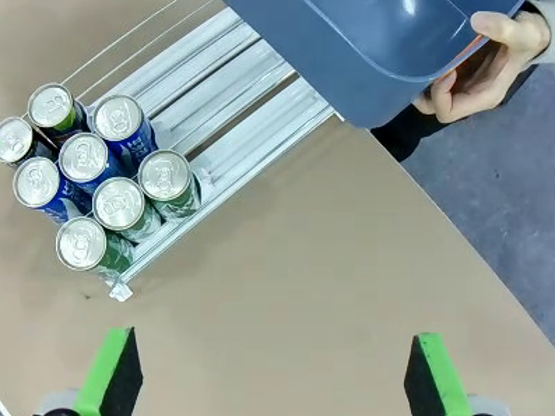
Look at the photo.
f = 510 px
what depth is point 66,151 at
I need it in inches.
That's 18.7 inches.

In this picture, how far from the camera is point 270,338 (inches)?
Around 23.3 inches.

For this image, determine the depth of point 428,210. I need it in inches.
Estimated at 25.0 inches.

Point 263,94 or point 498,236: which one is nearer the camera?
The nearer one is point 263,94.

What's the range from the camera to point 45,344 (inches)?
Approximately 22.4 inches.

